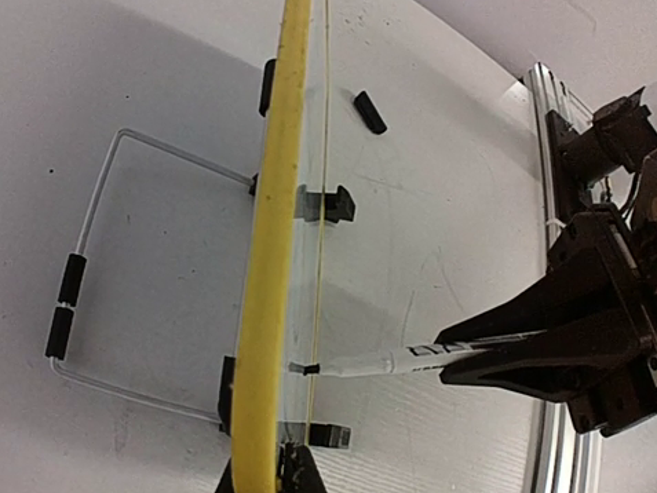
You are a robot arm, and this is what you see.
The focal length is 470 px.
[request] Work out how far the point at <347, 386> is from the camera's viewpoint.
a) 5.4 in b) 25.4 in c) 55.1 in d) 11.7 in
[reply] d
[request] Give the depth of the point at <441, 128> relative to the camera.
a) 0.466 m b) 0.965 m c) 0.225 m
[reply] a
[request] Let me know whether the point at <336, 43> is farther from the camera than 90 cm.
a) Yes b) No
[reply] b
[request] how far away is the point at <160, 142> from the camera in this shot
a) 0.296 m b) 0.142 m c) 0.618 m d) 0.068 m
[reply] a
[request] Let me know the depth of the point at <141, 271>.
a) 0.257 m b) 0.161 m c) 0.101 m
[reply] a
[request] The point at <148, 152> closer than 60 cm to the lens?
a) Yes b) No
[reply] a
